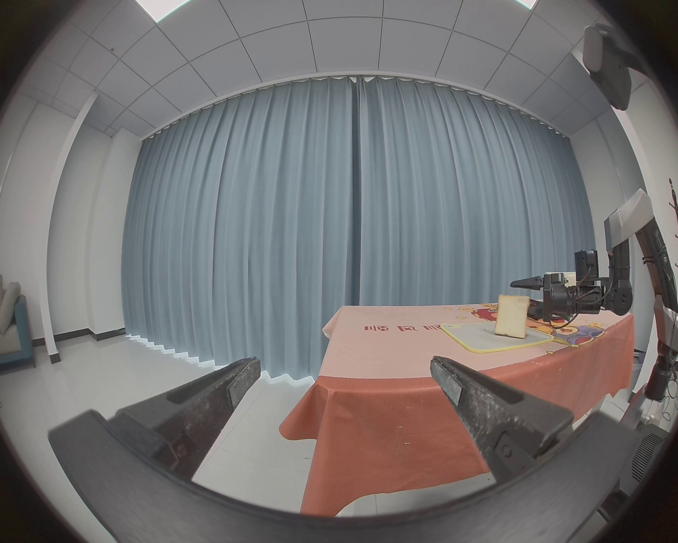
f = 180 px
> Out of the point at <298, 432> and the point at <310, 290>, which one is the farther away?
The point at <310, 290>.
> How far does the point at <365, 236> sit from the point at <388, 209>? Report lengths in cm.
27 cm.
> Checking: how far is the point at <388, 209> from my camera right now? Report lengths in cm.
126 cm.
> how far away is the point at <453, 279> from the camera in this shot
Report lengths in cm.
125 cm.
